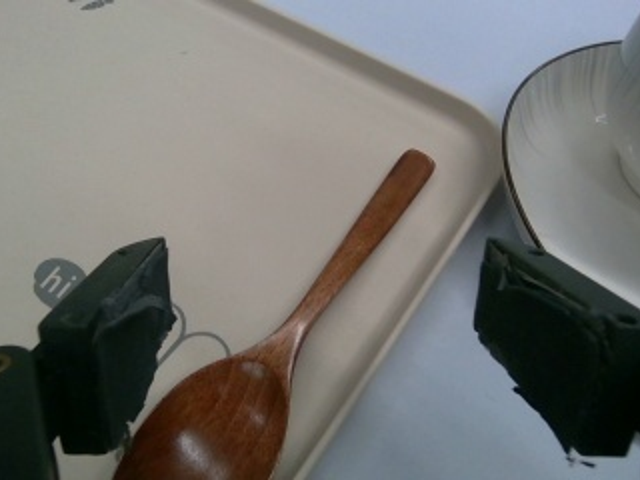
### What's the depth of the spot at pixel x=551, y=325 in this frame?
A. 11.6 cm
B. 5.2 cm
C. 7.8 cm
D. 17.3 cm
C

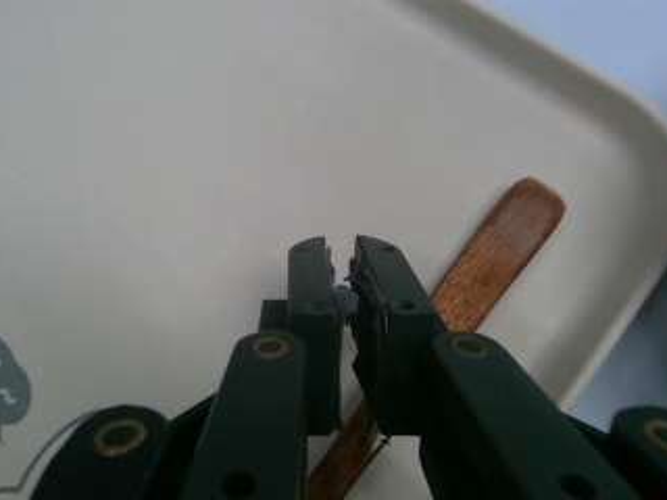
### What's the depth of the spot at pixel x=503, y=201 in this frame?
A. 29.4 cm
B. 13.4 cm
B

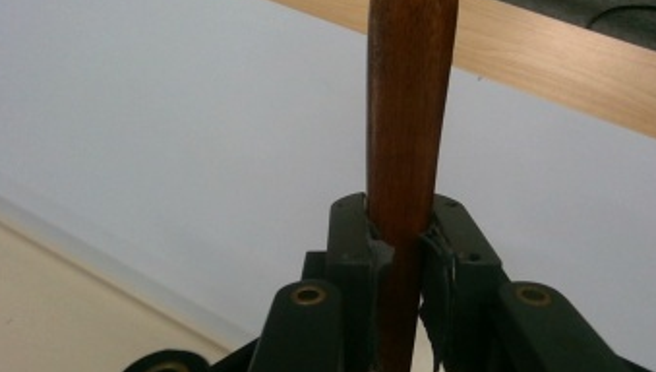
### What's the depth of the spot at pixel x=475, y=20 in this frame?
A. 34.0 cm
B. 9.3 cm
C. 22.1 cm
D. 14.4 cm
A

